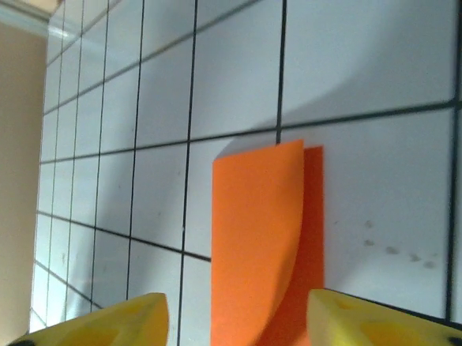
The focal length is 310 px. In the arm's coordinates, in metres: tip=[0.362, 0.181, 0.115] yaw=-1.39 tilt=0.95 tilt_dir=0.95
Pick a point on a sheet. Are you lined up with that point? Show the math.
Sheet: pixel (253, 237)
Spot straight below the gripper: (370, 277)
Error right in the image ≈ -0.079 m
Error up in the image ≈ 0.023 m
Image right, in the arm's axes = (cos(yaw), sin(yaw)) = (cos(-1.39), sin(-1.39)) = (0.180, -0.984)
Image up, in the arm's axes = (-sin(yaw), cos(yaw)) = (0.984, 0.180)
Move = error right × image right + error up × image up = -0.079 × (0.180, -0.984) + 0.023 × (0.984, 0.180) = (0.008, 0.082) m
Target = tip + move = (0.362, 0.181) + (0.008, 0.082) = (0.370, 0.263) m
Length of the move = √(0.008² + 0.082²) = 0.082 m
Lined up (within 0.02 m)? 0.082 ≥ 0.02, so no
